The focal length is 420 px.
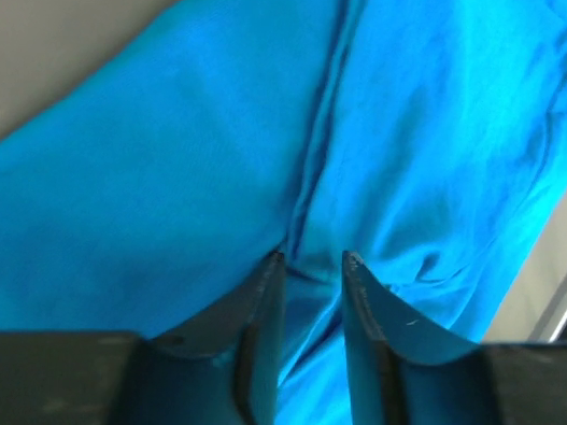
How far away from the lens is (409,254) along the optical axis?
17.0cm

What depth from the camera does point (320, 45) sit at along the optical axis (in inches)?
5.55

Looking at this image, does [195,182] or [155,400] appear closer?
[155,400]

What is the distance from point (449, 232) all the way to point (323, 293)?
67 mm

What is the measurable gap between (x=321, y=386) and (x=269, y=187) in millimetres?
87

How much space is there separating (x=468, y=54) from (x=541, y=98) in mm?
80

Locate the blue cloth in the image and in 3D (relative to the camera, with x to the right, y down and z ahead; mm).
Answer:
(174,165), at (-31, -14, 122)

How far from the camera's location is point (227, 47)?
4.82 inches

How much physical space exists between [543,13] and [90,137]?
0.241m

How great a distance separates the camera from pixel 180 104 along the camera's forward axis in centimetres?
11.8

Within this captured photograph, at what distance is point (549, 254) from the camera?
1.019 ft

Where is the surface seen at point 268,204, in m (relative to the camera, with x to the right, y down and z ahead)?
(-0.005, -0.003, 0.142)

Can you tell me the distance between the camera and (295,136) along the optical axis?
14.3 cm

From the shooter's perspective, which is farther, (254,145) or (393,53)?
(393,53)

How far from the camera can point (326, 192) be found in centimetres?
15.0

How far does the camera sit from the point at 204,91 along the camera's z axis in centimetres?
12.1

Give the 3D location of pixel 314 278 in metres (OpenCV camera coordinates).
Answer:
(0.012, 0.024, 0.154)

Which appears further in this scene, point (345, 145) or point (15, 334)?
point (345, 145)
